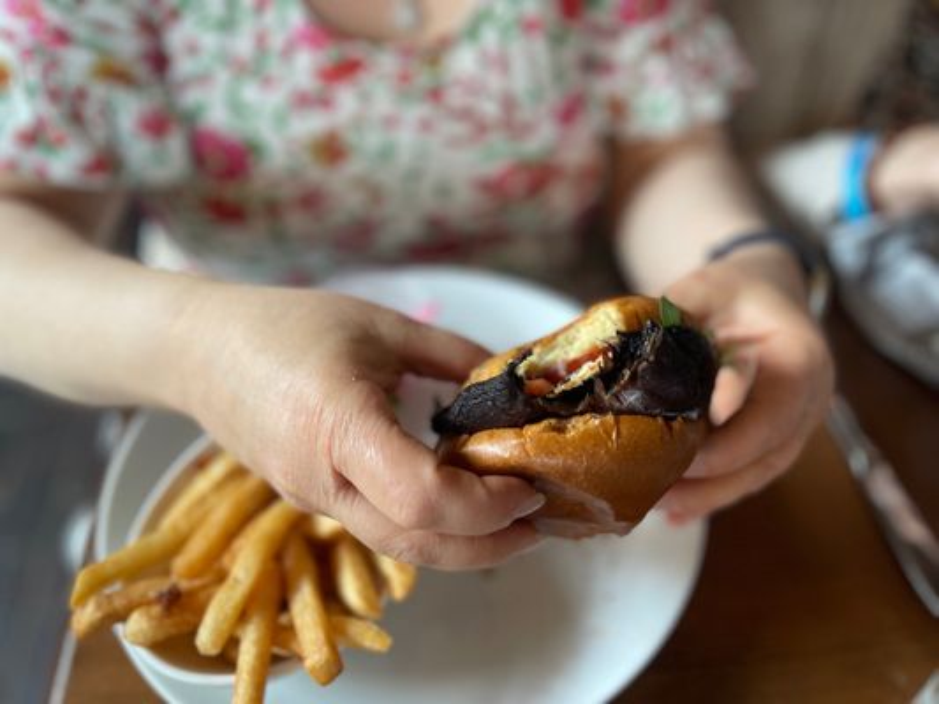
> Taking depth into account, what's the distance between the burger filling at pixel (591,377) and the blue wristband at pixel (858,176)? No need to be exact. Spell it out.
Three hundred sixty-four millimetres.
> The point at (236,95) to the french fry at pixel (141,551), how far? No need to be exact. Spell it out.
Two hundred sixteen millimetres.
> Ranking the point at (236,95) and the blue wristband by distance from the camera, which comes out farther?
The blue wristband.
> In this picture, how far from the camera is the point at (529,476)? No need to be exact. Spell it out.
Four hundred thirty millimetres.
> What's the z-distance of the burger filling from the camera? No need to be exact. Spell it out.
Four hundred twenty-eight millimetres.
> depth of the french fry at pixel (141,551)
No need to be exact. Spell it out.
Four hundred ninety-two millimetres.
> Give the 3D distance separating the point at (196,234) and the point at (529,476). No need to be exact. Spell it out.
Three hundred one millimetres.
